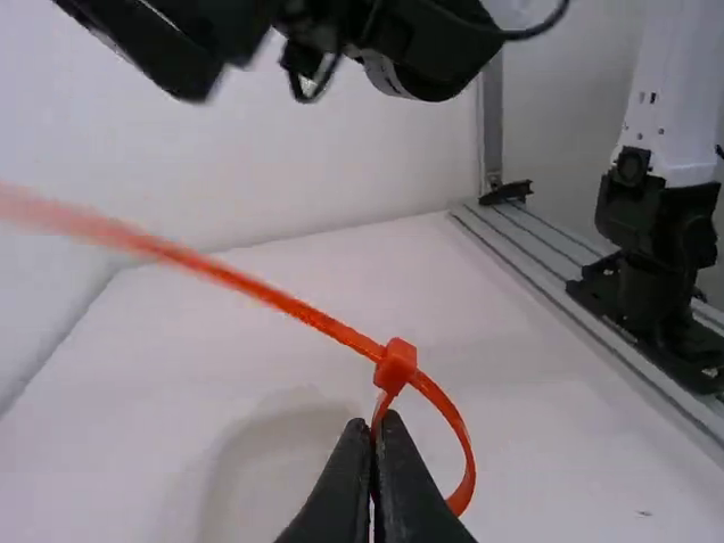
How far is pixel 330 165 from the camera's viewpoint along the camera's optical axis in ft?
2.95

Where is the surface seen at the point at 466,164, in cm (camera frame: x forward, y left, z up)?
(94.5, -22.2, 22.8)

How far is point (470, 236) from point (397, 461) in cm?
76.6

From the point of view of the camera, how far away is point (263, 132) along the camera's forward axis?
853 millimetres

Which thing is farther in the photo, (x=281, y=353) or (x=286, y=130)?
(x=286, y=130)

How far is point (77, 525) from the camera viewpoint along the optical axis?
0.37 meters

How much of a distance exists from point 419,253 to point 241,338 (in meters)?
0.34

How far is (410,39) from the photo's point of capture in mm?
236

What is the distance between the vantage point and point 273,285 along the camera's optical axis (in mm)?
738

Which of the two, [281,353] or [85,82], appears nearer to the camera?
[281,353]

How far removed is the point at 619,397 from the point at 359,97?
0.68m

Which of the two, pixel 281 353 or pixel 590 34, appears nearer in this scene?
pixel 281 353

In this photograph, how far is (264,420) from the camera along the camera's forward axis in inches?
17.39

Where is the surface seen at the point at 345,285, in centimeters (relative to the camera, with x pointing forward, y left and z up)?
(70.2, 2.6, -2.2)

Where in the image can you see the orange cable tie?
(396,365)

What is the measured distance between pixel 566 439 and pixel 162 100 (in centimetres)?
81.4

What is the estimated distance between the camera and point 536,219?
2.461 feet

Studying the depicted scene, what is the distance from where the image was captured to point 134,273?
87.3 cm
